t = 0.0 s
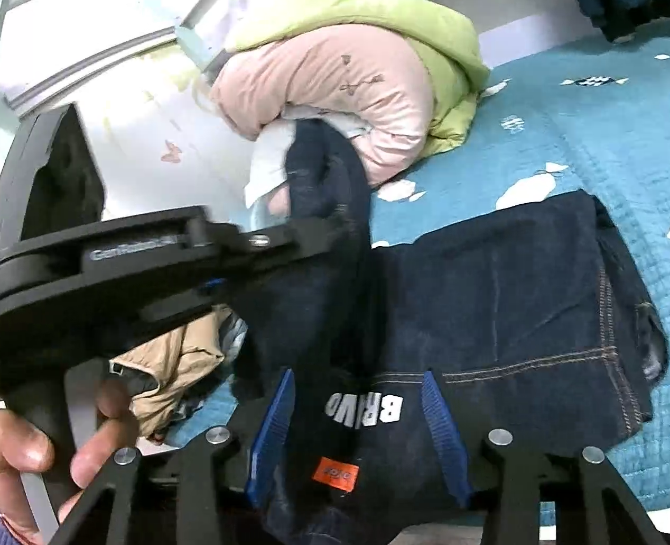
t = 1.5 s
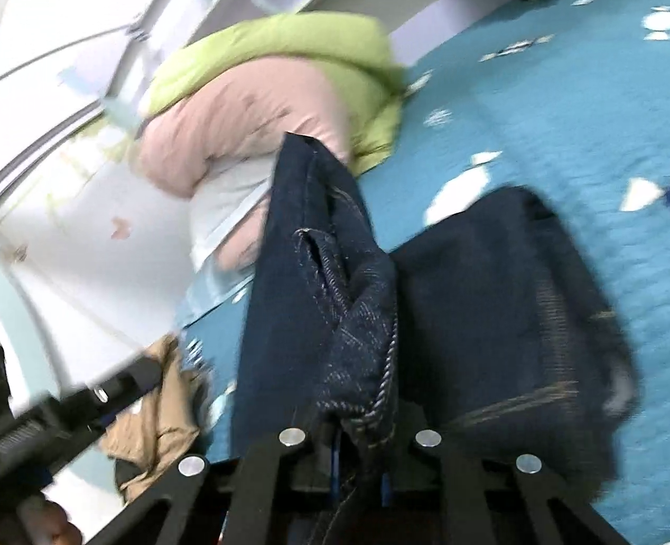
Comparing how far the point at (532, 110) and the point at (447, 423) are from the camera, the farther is the point at (532, 110).
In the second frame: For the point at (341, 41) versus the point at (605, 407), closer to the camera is the point at (605, 407).
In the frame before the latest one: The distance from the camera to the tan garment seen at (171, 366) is 429 mm.
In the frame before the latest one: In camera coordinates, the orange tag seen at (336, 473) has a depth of 217 mm.
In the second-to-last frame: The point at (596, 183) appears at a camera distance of 276 mm.
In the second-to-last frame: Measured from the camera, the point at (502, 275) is 253 mm away.
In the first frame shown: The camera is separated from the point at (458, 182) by 477 mm.
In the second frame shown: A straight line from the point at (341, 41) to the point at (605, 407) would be 726 mm long.
